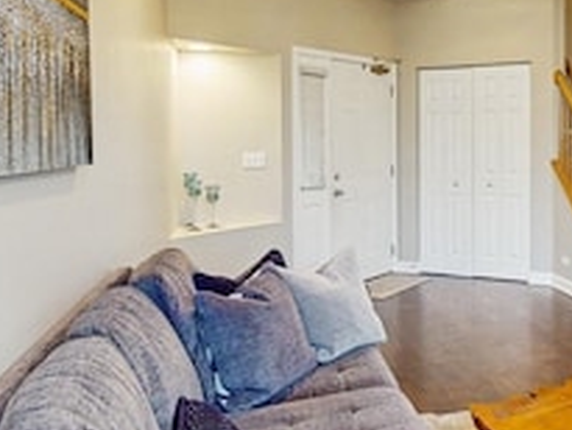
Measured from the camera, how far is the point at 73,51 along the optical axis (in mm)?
2571

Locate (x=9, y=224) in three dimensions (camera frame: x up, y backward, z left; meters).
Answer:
(-0.01, -2.11, 0.63)

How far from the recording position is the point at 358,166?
6864 millimetres

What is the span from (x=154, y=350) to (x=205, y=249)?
10.5 feet

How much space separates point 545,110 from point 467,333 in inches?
89.1

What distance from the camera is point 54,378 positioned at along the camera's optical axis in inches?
69.2

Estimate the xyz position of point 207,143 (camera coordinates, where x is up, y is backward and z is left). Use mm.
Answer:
(568, -6013, 522)

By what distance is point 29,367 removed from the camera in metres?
2.06

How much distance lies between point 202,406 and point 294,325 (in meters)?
0.84

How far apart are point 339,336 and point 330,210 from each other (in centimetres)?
346

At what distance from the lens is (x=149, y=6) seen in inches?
171

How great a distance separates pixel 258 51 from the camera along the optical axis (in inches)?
227

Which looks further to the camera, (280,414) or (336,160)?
(336,160)

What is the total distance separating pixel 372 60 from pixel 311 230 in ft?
5.70

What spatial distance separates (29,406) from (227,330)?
4.14 feet

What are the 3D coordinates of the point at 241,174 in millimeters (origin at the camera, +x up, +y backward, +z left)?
(331, -6001, 275)

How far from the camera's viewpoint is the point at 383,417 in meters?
2.49

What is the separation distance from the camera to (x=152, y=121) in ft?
14.4

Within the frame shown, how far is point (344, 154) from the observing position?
264 inches
